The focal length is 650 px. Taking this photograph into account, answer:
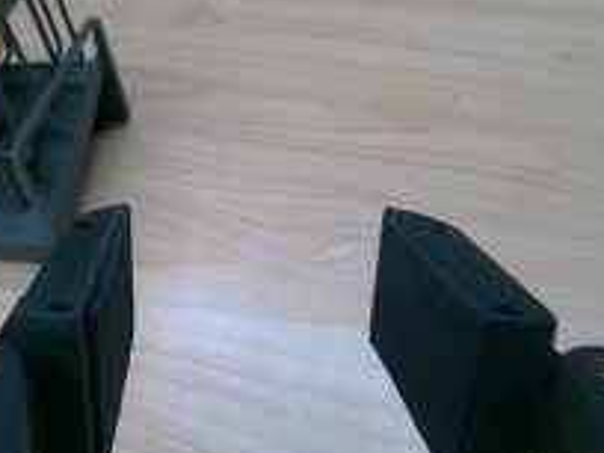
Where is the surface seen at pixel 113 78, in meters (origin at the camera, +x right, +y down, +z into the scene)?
(-0.088, -0.069, 0.292)

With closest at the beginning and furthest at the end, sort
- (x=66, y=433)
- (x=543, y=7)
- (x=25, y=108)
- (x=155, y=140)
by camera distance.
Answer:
1. (x=66, y=433)
2. (x=25, y=108)
3. (x=155, y=140)
4. (x=543, y=7)

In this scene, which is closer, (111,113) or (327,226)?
(327,226)

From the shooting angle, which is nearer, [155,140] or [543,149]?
[543,149]

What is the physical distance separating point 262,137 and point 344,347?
0.377ft

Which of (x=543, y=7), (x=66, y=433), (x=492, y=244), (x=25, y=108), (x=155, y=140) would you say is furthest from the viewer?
(x=543, y=7)

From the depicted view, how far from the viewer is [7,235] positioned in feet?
0.824

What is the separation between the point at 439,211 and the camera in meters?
0.257

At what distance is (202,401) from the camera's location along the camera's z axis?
0.212 m

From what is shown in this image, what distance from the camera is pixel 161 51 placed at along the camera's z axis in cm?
35.2

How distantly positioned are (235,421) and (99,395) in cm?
14.0

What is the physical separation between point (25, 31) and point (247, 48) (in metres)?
0.155

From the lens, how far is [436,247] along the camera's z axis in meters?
0.092

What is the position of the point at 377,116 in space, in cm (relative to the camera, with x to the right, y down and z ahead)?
(3.3, -4.9, 29.8)

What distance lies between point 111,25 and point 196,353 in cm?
24.0

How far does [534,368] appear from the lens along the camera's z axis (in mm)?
78

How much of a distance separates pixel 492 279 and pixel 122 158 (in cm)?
24.2

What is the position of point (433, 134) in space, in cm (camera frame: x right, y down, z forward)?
(5.5, -3.9, 28.7)

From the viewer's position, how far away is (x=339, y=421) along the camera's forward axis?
0.205 meters

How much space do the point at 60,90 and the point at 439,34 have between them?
18.7 cm

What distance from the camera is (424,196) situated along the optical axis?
264 millimetres

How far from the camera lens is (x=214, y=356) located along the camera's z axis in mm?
223
